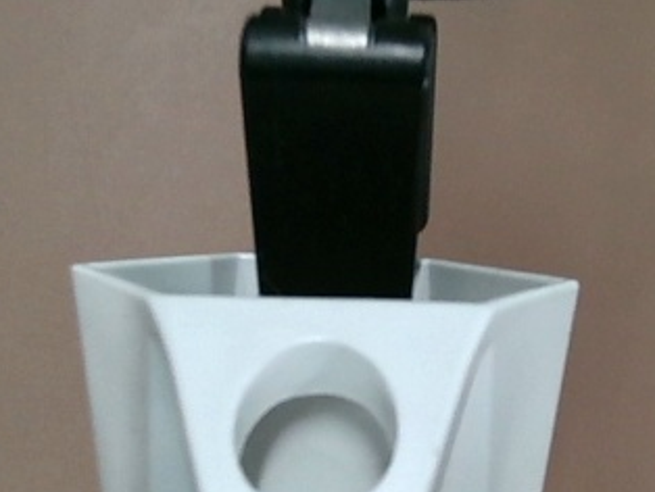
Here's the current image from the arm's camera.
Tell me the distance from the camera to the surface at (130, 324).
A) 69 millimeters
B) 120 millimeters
B)
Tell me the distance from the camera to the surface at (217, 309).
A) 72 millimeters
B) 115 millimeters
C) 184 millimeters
B)
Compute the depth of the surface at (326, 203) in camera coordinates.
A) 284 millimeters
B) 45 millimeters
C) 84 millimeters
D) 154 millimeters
D)
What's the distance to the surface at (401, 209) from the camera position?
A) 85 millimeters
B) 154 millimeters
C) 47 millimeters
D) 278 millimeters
B)
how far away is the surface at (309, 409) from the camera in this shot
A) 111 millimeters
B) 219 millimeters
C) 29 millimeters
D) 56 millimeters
A)
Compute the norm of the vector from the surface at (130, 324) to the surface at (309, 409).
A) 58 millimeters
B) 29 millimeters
B)
